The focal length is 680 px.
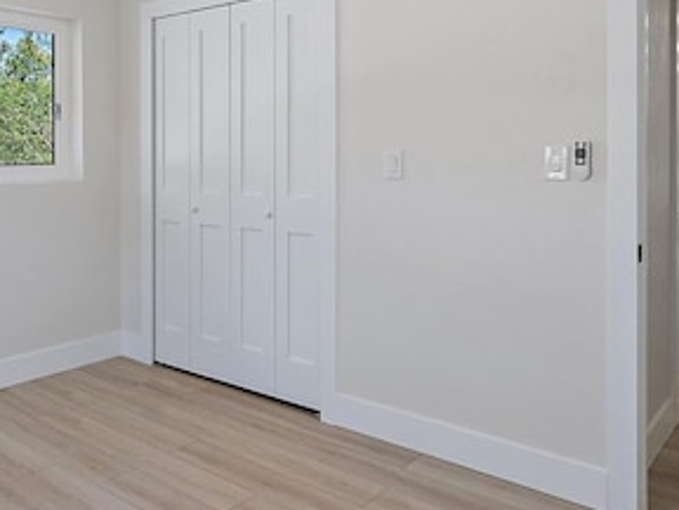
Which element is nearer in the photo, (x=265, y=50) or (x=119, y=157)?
(x=265, y=50)

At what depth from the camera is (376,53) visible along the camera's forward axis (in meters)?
2.97

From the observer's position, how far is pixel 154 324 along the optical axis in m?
3.99

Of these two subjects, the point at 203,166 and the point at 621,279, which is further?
the point at 203,166

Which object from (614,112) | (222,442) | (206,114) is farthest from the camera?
(206,114)

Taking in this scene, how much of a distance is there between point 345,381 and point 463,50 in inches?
61.3

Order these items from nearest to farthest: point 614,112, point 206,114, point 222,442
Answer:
point 614,112 → point 222,442 → point 206,114

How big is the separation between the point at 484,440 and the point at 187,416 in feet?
4.37

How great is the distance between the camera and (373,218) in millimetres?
3088

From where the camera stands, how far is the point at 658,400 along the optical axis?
10.9 ft

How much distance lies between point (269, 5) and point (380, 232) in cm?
126

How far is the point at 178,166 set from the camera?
3.76 meters

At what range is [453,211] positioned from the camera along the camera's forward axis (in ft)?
9.47

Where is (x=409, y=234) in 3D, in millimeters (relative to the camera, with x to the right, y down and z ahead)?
(277, -100, 3008)

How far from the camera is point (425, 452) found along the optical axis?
307 cm

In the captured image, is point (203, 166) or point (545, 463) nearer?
point (545, 463)

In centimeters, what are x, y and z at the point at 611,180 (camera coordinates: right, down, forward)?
(92, -28, 254)

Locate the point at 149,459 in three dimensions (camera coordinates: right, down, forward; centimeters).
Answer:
(-80, 83, 283)

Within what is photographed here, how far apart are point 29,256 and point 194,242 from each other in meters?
0.91

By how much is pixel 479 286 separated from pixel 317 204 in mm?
847

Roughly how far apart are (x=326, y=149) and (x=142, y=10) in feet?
5.02

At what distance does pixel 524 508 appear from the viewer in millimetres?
2686

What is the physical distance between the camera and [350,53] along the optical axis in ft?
9.97
